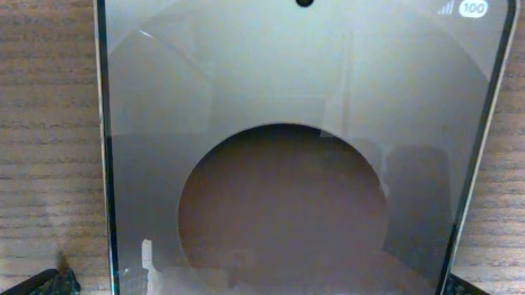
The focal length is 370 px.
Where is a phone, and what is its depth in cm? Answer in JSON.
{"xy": [300, 78], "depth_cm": 7.8}
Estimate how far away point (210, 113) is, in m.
0.081
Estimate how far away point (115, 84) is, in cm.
7.9
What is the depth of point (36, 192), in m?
0.089
